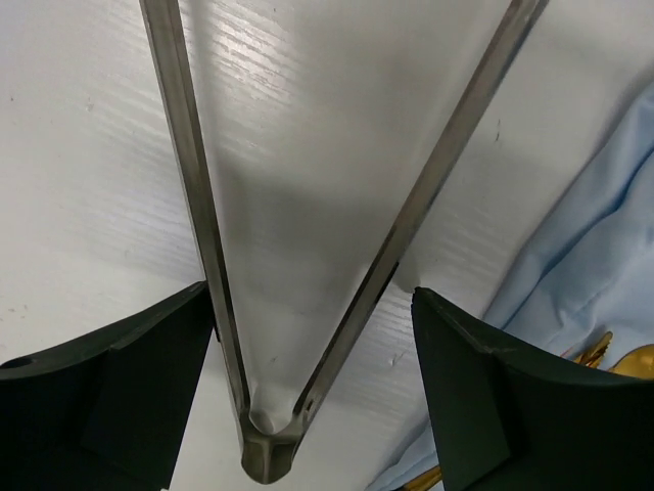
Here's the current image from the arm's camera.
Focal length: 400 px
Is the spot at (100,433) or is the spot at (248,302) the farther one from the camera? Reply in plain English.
Probably the spot at (248,302).
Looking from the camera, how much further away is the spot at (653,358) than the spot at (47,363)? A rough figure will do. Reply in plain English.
Looks like 88 mm.
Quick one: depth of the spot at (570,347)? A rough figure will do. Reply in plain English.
About 149 mm.
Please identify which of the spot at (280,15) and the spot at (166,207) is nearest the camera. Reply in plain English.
That's the spot at (280,15).
